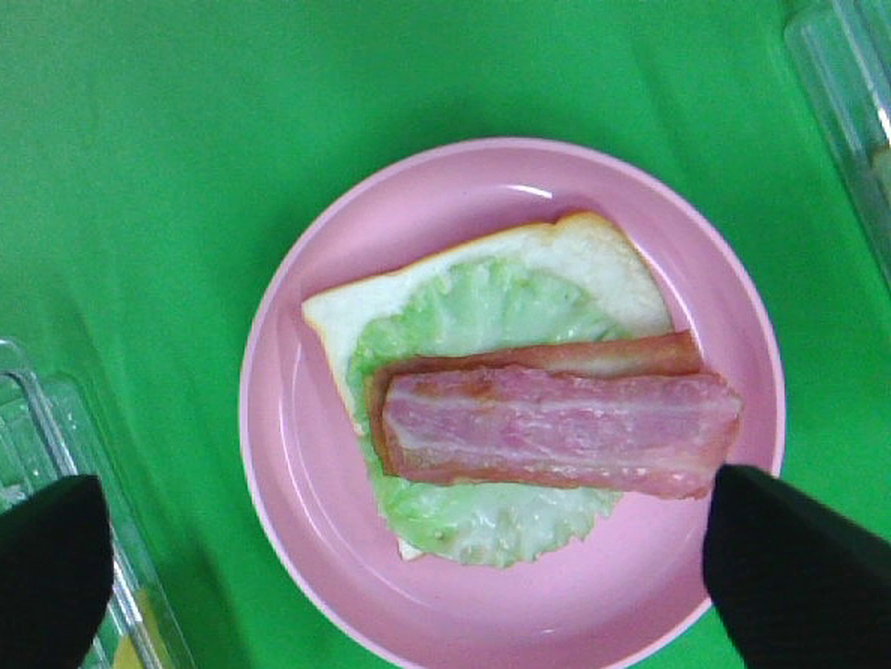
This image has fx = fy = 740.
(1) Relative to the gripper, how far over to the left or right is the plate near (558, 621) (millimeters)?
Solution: Right by 64 mm.
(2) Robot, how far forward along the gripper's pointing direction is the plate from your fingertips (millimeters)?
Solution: 139 mm.
